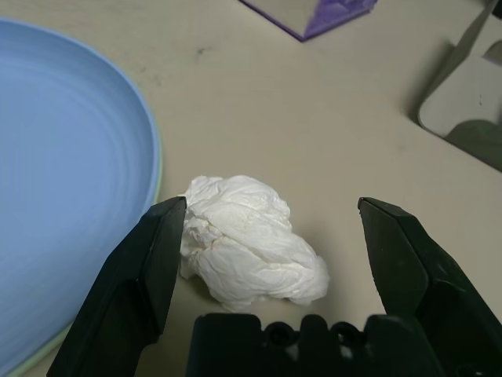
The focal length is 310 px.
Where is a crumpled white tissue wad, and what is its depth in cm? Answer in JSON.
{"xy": [251, 240], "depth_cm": 11.7}
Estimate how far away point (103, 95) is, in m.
0.163
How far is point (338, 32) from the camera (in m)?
0.284
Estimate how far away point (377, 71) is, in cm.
25.8
